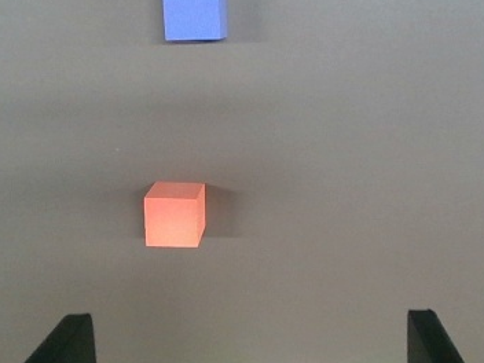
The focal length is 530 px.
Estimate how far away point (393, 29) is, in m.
0.622
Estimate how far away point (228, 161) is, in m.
0.662
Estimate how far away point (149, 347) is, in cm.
72.1
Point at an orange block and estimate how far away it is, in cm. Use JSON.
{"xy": [175, 206], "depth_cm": 61.2}
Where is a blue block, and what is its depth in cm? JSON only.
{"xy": [195, 7], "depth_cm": 56.4}
